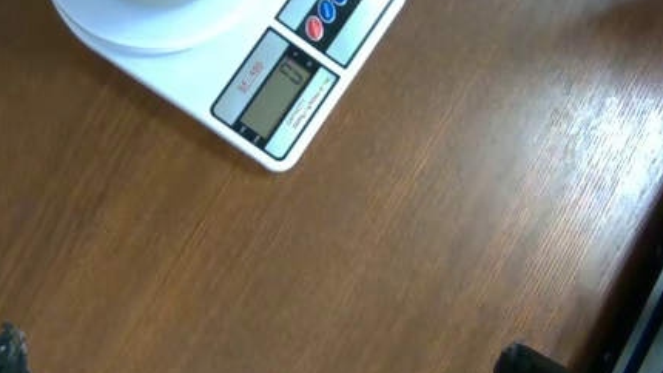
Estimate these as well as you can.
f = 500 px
Range to the spot at pixel (108, 77) in centimetres? Answer in a sentence.

The depth is 32.0 centimeters.

What is the depth value of the scale at pixel (282, 51) in centimetres? Answer in a sentence.

The depth is 31.6 centimeters.

Report the point-to-point distance between the spot at pixel (53, 108) and the scale at pixel (282, 51). Give it in centimetres. Tell me briefly.

About 15.7 centimeters apart.

Measure how far the spot at pixel (548, 309) and the spot at pixel (108, 77) are from each other. Give it in centimetres. Tell me briefly.

Estimated: 32.4 centimeters.

depth from camera for the spot at pixel (116, 342)
Give it in centimetres. Tell me briefly.

About 29.9 centimeters.

How far is it from the spot at pixel (582, 45) over to the spot at pixel (609, 233) in centimetres? Tell me briefly.

Around 12.8 centimeters.

Could you check if the spot at pixel (53, 108) is closer to the camera than 50 centimeters? Answer yes or no.

yes

The spot at pixel (582, 45) — depth in centimetres? Answer in a sentence.

It's 36.5 centimeters away.

